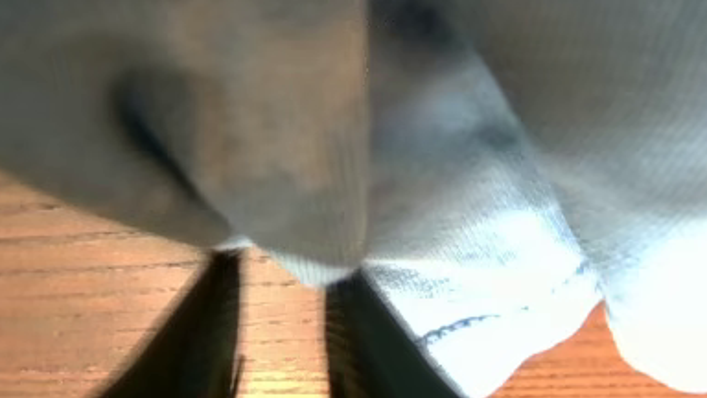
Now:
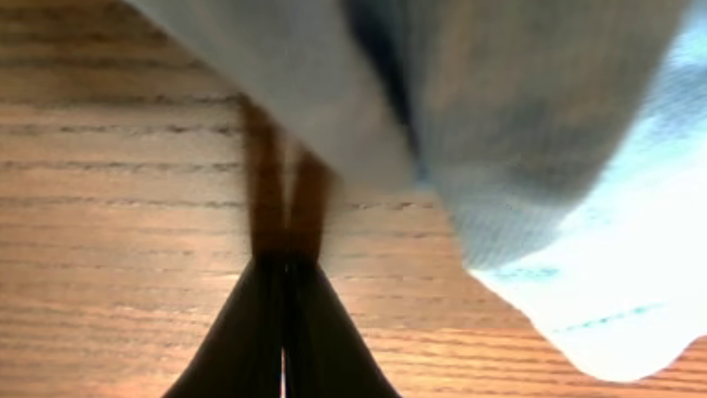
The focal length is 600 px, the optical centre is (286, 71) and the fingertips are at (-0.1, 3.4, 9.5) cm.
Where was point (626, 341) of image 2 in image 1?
[488, 345]
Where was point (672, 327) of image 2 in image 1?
[519, 334]
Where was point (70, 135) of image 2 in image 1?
out of view
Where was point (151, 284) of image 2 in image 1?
[50, 347]
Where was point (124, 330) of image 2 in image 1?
[31, 394]
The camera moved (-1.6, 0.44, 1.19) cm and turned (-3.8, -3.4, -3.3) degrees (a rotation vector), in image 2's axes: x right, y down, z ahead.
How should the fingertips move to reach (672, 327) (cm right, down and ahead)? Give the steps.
Same point in image 1: (519, 334)
Lens distortion: small
With the camera's turn undone = (519, 334) rotated by (3.8, 3.4, 3.3) degrees = (539, 307)
Parallax in x = 539 − 672 = -133 px
Pixels from centre = 539 − 286 = 253 px
Depth = (focal length × move right − pixels from centre × move ahead) ÷ parallax = (600 × (-1.6) − 253 × 1.19) ÷ (-133) = (-960 − 301.07) ÷ (-133) = -1261.07 ÷ (-133) = 9.5 cm
Right of the camera = (x − centre x) × depth ÷ focal length = (672 − 286) × 9.5 ÷ 600 = 6.1 cm
Down from the camera = (y − centre y) × depth ÷ focal length = (327 − 71) × 9.5 ÷ 600 = 4.1 cm
Offset = (right, down, depth) − fingertips = (6.1, 4.1, 9.5) − (-0.1, 3.4, 9.5) = (6.2, 0.7, 0.0) cm
Between the fingers? no
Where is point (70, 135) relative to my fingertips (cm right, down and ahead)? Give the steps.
Same point in image 1: out of view, so can't triangulate
Estimated depth ≈ 7.7 cm
Right of the camera = (x − centre x) × depth ÷ focal length = (70 − 286) × 7.7 ÷ 600 = -2.8 cm
Down from the camera = (y − centre y) × depth ÷ focal length = (135 − 71) × 7.7 ÷ 600 = 0.8 cm
Offset = (right, down, depth) − fingertips = (-2.8, 0.8, 7.7) − (-0.1, 3.4, 9.5) = (-2.7, -2.6, -1.8) cm
Between the fingers? no
